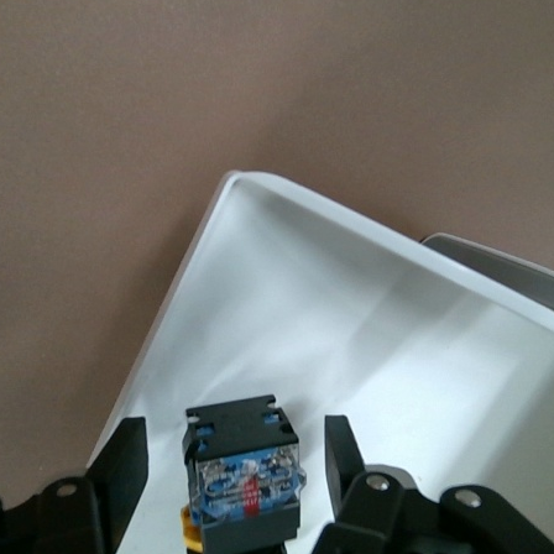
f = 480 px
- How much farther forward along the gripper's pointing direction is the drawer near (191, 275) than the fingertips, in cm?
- 0.5cm
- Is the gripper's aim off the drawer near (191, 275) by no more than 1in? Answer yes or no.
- No
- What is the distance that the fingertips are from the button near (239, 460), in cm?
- 1.3cm
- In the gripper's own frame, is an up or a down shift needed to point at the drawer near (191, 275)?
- Up
